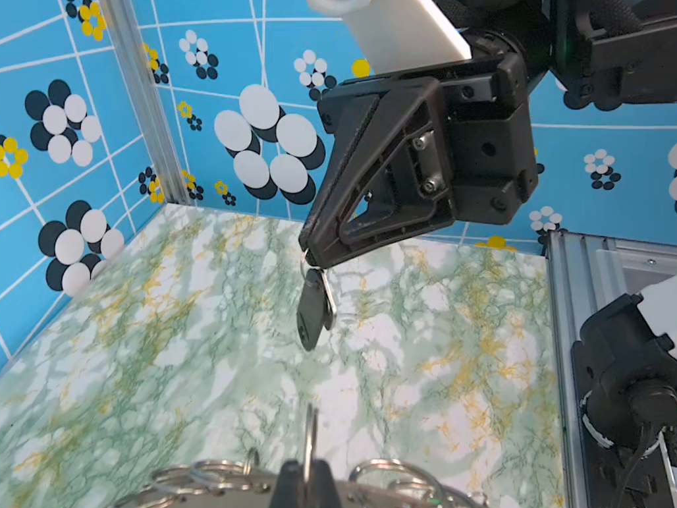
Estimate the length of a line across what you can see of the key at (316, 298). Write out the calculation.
Actual size ≈ 3.3 cm
Edge pixels: (316, 267), (316, 346)
Size in the image = 346 - 267 = 79 px
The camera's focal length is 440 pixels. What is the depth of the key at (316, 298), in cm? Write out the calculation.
Distance from the camera = focal length * actual size / size in the image = 440 * 3.3 / 79 = 18.4 cm
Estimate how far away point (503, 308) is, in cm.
61.6
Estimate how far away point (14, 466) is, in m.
0.51
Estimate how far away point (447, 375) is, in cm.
54.6
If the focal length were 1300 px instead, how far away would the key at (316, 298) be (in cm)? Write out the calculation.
Distance from the camera = focal length * actual size / size in the image = 1300 * 3.3 / 79 = 54.3 cm
